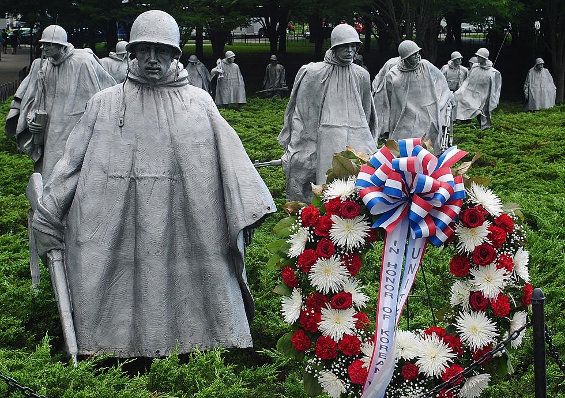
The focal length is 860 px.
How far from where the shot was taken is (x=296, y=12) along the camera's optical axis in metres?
36.8

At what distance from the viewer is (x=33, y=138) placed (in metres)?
9.48

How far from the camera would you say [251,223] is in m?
5.45

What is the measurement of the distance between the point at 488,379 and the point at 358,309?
0.80 metres

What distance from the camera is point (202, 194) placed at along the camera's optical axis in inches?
219

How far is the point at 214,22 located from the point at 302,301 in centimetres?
2457

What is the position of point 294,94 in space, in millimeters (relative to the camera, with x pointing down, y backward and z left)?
(-1190, -9828, -142)

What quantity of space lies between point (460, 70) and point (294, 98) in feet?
60.1

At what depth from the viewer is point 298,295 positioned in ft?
15.9

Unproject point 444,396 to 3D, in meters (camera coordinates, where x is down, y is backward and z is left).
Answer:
(1.08, -4.70, -0.88)

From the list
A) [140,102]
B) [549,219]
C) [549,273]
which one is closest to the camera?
[140,102]

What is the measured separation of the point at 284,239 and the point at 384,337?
2.81 ft

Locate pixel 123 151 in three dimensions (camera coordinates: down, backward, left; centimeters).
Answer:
(-30, -549, 102)

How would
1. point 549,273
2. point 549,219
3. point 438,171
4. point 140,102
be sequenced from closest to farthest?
point 438,171 < point 140,102 < point 549,273 < point 549,219

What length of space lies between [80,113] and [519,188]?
6.82 metres

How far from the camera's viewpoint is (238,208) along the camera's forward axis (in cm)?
546

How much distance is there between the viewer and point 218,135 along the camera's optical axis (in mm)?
5590

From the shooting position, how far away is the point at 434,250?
927 cm

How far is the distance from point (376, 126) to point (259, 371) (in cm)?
472

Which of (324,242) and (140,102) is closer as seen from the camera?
(324,242)

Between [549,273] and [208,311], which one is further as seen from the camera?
[549,273]

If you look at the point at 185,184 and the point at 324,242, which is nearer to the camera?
the point at 324,242

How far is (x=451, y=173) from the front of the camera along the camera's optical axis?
4586 mm
